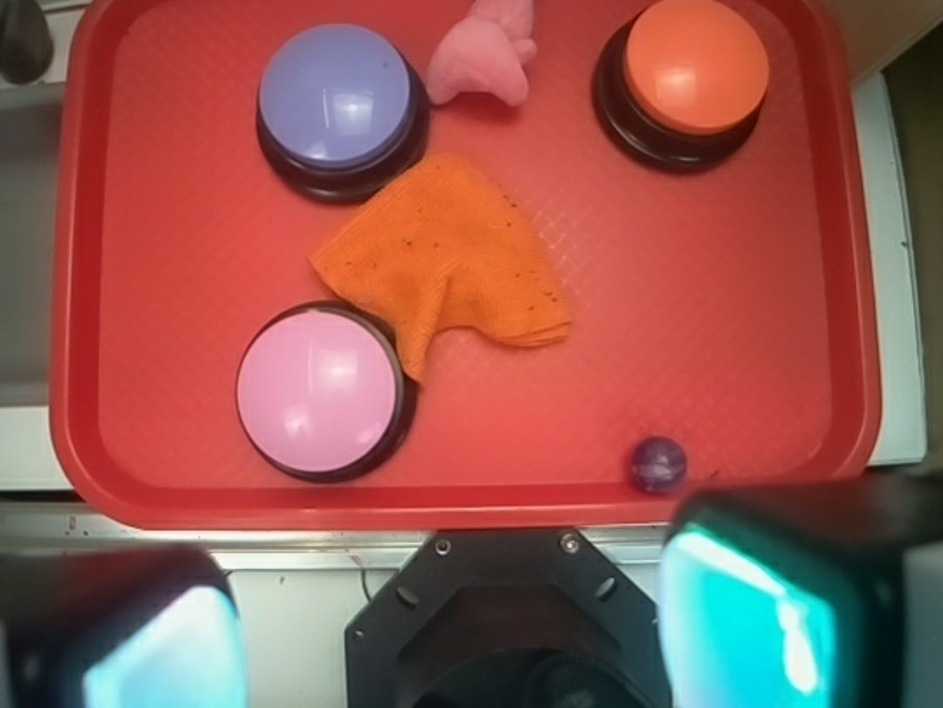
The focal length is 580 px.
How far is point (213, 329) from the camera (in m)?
0.283
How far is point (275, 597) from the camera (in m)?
0.277
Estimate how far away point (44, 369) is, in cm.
28.3
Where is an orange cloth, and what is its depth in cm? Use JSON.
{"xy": [442, 270], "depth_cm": 24.7}
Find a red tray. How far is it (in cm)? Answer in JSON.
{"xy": [802, 213], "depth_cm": 29.2}
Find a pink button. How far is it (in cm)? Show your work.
Position in the image: (324, 387)
Edge pixels: (285, 314), (356, 473)
Size in pixels = sqrt((356 - 285)^2 + (473 - 314)^2) = 174 px
Real size ≈ 7.7 cm
Depth = focal length * real size / size in pixels = 580 * 7.7 / 174 = 25.7 cm
